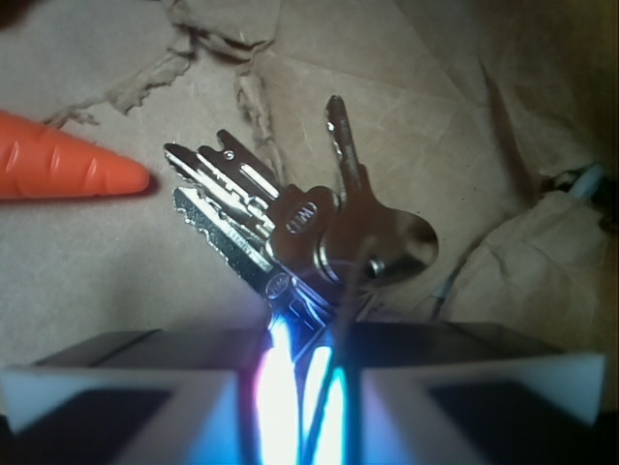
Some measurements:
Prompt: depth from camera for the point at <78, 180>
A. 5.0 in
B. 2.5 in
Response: B

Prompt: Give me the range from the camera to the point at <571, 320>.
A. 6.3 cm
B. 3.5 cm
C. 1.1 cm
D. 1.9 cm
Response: A

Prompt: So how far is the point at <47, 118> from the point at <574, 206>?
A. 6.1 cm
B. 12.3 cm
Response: B

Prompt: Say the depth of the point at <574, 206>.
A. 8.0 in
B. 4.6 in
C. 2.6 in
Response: C

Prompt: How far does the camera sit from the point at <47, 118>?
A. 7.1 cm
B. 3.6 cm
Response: A

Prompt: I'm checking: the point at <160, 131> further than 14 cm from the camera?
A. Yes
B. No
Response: B

